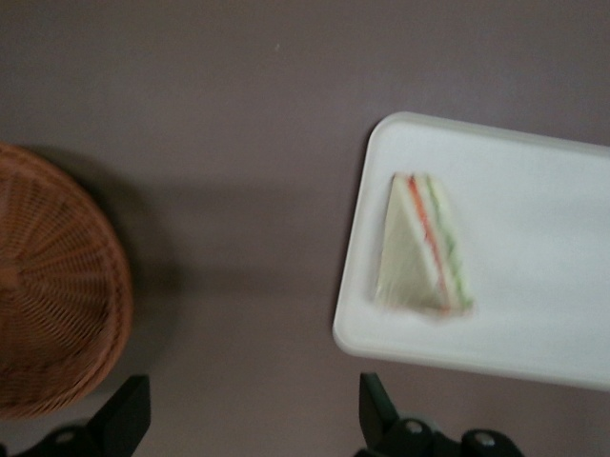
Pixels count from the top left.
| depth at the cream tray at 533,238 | 40.8 cm |
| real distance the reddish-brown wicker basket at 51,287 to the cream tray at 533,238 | 53.0 cm |
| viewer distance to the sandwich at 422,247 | 40.7 cm |
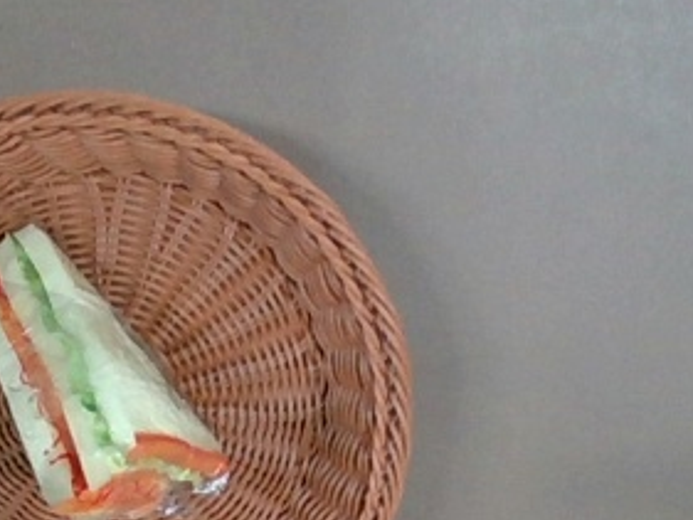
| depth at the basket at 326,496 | 45.6 cm |
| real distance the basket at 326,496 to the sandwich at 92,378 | 13.0 cm |
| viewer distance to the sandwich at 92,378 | 40.3 cm |
